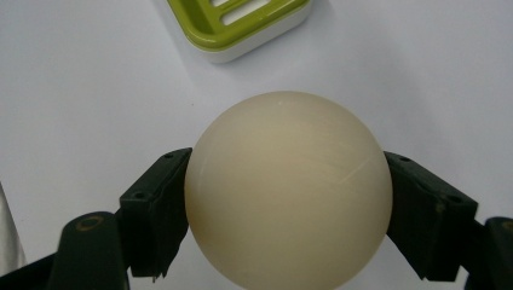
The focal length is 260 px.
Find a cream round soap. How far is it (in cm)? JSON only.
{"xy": [289, 183], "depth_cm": 7.3}
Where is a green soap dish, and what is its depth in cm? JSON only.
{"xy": [206, 21], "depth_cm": 19.3}
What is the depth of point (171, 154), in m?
0.09
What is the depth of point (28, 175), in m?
0.21
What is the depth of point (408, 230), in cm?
7.8
